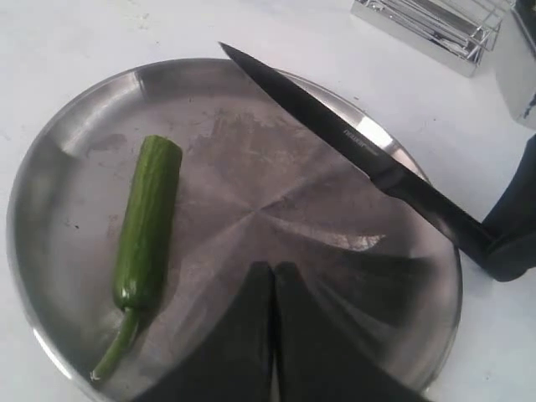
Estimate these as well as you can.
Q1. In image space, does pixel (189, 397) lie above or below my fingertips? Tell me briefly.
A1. In the image, pixel (189, 397) is below the fingertips.

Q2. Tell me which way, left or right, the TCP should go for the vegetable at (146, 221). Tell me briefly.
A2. Left, that's it.

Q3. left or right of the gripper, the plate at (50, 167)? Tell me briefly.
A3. The answer is left.

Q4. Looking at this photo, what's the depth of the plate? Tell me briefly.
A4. I'd estimate 226 millimetres.

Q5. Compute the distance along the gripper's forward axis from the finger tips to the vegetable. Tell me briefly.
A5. 88 millimetres more.

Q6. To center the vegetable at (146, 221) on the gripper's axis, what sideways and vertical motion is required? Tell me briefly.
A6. Go 63 millimetres to the left and 20 millimetres down.

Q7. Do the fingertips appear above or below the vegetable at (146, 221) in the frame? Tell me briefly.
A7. The fingertips appear below the vegetable at (146, 221) in the frame.

